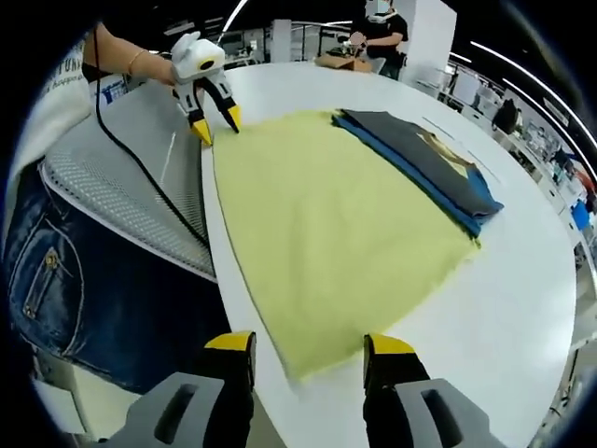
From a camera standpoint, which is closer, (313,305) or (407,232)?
(313,305)

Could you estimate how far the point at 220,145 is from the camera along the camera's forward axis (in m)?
0.264

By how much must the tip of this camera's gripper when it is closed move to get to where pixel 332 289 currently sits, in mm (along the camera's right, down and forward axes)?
(8, -20, 16)

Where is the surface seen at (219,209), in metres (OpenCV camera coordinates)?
(-0.091, -0.034, 0.191)

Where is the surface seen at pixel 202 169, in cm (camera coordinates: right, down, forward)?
(-14.2, -9.9, 23.3)

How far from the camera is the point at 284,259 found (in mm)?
158

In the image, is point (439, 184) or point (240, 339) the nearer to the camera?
point (240, 339)

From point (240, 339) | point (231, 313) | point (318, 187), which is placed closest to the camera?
point (240, 339)

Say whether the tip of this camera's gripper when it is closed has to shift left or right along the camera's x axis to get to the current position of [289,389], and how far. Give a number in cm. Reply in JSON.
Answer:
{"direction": "left", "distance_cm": 2.3}

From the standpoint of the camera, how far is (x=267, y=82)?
1.771 ft

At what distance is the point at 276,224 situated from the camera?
17.7 cm

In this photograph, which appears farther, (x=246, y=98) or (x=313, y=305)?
(x=246, y=98)

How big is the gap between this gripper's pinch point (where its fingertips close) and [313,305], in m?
0.015

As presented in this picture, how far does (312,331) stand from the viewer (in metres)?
0.127

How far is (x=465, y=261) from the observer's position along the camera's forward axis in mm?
151

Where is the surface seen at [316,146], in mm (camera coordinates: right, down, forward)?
(14, -130, 247)

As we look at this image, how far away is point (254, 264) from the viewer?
0.156m

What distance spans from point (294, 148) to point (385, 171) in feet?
0.404

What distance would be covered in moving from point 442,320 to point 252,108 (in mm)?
488

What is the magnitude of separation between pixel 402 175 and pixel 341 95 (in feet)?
1.256

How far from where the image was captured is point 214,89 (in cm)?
21.9

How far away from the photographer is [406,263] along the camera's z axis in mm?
152

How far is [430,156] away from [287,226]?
25.9 cm

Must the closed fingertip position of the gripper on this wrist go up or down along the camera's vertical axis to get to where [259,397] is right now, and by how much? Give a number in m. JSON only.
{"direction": "down", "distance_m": 0.051}

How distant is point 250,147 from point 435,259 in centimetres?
26.6

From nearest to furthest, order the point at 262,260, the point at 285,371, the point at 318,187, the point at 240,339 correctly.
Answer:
1. the point at 240,339
2. the point at 285,371
3. the point at 262,260
4. the point at 318,187

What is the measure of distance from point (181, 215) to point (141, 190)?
52 mm
